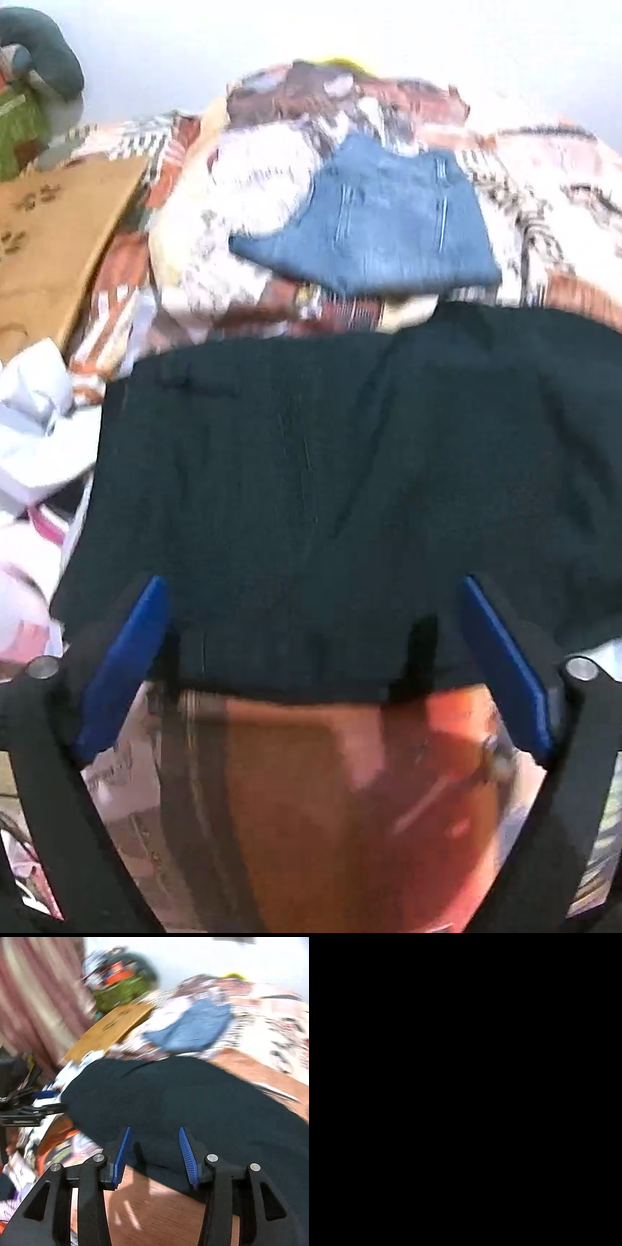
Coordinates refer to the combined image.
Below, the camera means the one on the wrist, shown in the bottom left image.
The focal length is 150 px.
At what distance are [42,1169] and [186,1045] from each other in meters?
0.418

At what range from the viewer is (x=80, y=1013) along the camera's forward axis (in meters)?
1.333

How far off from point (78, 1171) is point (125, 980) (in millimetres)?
1589

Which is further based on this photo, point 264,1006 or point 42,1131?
point 42,1131

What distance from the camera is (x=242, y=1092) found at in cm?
18.7

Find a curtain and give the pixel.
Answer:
(16, 996)

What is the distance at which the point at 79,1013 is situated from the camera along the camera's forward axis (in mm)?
1326

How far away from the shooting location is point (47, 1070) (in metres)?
1.267

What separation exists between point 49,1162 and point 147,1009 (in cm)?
76.6

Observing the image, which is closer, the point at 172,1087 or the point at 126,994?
the point at 172,1087

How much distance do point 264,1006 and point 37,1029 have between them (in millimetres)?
1734

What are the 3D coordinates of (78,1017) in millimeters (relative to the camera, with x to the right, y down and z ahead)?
(-850, -828, 1329)

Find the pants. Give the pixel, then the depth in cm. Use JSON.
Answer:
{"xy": [194, 1108], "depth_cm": 19.0}

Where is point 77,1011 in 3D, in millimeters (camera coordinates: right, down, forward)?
(-856, -899, 1300)

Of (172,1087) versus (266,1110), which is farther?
(172,1087)

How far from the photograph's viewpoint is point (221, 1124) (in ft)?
0.533

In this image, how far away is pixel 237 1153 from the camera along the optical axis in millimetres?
132

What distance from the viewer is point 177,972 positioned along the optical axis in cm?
114.9

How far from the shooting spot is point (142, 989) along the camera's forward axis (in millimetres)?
1336
